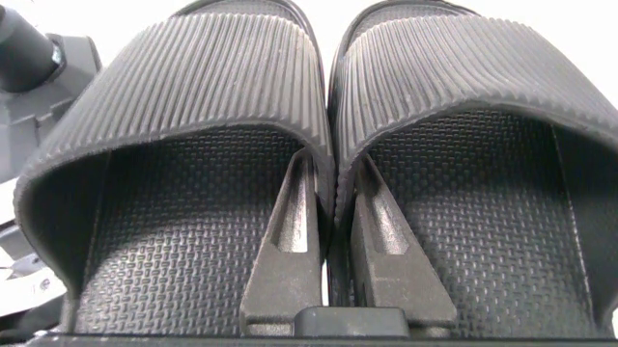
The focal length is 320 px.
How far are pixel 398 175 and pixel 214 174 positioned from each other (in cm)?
6.9

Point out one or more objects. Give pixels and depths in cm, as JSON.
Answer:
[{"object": "black slippers", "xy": [222, 144], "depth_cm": 12.5}]

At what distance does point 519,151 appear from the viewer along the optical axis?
117 mm

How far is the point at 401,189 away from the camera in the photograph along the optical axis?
4.55 inches

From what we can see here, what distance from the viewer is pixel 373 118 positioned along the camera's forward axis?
0.081 metres

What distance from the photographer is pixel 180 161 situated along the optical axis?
120mm

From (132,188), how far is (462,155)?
0.123 metres

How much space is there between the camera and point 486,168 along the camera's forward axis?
11.7 cm

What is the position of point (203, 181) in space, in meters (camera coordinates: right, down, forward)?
(-0.039, 0.004, 0.117)

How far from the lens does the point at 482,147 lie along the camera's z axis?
0.401 feet

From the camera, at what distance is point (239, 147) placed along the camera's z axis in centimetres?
12.5

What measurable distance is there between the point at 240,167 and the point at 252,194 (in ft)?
0.042

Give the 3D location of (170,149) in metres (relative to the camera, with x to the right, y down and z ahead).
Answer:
(-0.053, -0.008, 0.122)

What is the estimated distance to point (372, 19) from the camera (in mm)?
148

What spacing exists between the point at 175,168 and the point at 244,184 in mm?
27
